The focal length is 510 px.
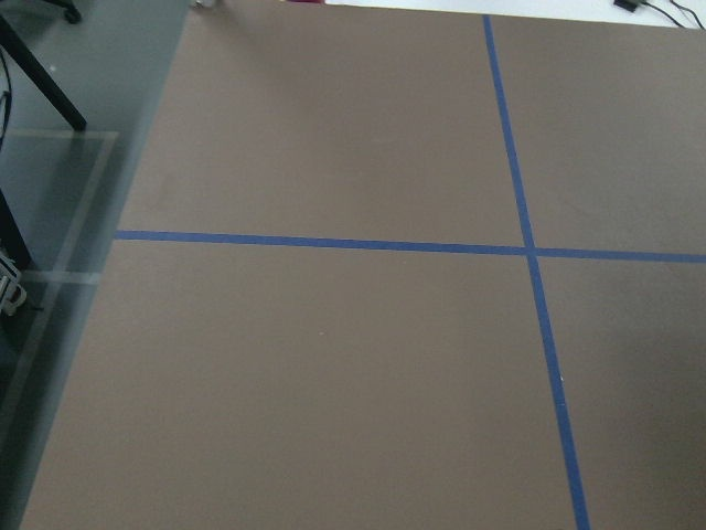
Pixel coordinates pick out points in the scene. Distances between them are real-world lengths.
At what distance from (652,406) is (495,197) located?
0.266 meters

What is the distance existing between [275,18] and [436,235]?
477 mm

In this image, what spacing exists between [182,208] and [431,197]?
0.278m

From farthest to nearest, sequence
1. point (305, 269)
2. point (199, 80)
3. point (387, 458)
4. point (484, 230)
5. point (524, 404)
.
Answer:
point (199, 80), point (484, 230), point (305, 269), point (524, 404), point (387, 458)

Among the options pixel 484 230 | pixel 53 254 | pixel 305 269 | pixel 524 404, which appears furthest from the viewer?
pixel 53 254

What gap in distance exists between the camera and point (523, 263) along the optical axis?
1.755ft

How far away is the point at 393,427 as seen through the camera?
0.428 m

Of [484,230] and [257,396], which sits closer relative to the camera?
[257,396]

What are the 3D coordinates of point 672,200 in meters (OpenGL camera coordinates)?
(0.373, 0.078, -0.598)

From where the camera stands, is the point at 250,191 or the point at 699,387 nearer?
the point at 699,387

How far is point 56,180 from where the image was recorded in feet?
5.546

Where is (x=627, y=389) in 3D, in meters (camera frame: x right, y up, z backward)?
(0.245, -0.109, -0.457)

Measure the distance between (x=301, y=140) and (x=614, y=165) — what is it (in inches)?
15.20

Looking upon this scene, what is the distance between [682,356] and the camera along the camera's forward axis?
0.479m

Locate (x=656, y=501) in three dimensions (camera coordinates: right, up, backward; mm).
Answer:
(240, -185, -403)

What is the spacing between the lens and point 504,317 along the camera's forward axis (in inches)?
19.51

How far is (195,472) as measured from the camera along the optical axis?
401 millimetres

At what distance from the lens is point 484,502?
1.303ft

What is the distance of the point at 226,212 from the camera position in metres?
0.559

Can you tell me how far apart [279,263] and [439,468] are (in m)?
0.246

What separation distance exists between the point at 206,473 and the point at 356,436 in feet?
0.399

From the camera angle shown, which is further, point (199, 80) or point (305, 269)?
point (199, 80)

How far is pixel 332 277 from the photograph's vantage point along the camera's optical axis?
1.685ft
